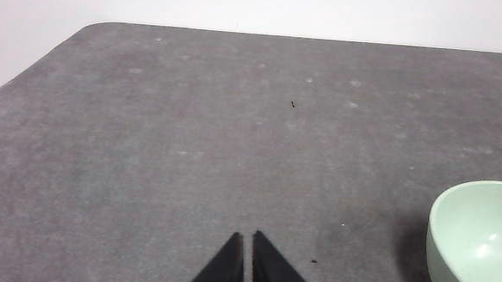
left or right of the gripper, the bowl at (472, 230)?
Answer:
Right
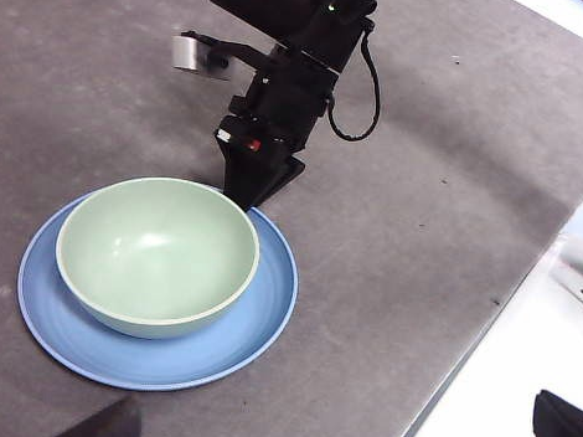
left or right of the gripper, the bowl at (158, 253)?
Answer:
Left
